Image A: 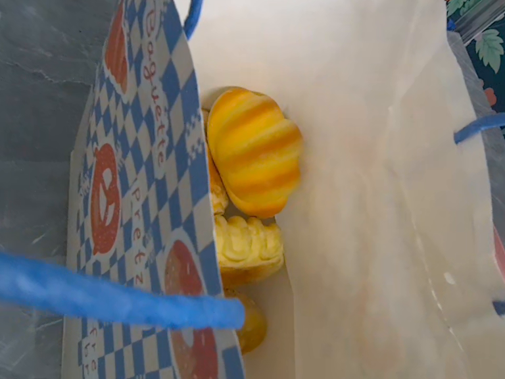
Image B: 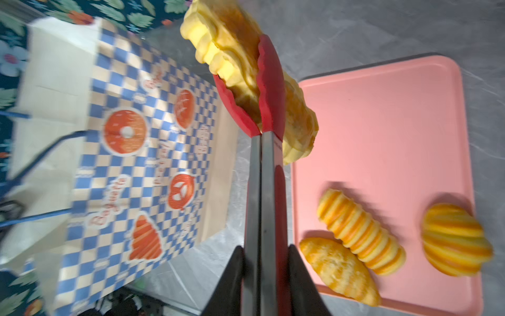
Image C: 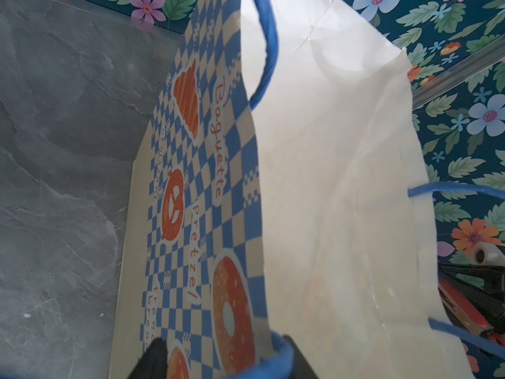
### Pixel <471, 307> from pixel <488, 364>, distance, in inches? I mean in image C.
Just about 17.6 inches.

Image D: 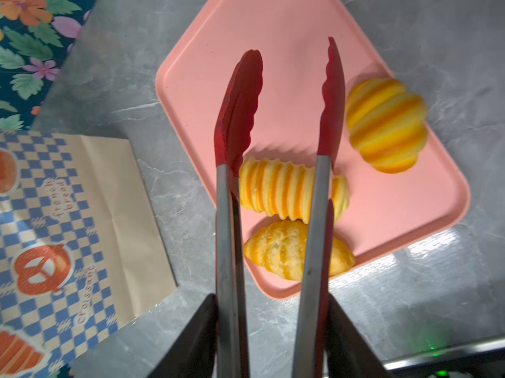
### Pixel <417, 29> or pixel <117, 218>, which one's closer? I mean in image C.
Pixel <117, 218> is closest.

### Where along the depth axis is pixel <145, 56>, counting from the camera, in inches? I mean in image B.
Pixel <145, 56> sits about 7.6 inches away.

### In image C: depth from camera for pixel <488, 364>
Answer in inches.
The depth is 25.2 inches.

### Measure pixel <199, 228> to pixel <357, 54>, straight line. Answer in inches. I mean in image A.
I'd say 7.6 inches.

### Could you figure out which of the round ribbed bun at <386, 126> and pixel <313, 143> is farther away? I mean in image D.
That would be pixel <313, 143>.

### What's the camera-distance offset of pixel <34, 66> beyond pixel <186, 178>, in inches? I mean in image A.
Depth difference is 11.1 inches.

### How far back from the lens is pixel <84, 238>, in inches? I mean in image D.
Around 12.0 inches.

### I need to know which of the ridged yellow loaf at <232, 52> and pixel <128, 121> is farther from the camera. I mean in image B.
I think pixel <128, 121>.

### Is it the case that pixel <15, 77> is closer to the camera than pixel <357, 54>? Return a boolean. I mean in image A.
False

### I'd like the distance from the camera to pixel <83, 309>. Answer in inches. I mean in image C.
Around 10.5 inches.

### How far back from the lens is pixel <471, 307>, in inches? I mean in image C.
Looks like 14.1 inches.

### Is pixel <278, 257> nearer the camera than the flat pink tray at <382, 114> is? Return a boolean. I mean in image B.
True

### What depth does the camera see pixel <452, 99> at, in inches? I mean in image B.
Its depth is about 11.0 inches.

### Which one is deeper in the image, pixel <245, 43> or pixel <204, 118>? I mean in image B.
Pixel <204, 118>.

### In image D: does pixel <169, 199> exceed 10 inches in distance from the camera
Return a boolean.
True

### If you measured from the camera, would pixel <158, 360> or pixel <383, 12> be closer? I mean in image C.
Should be pixel <158, 360>.

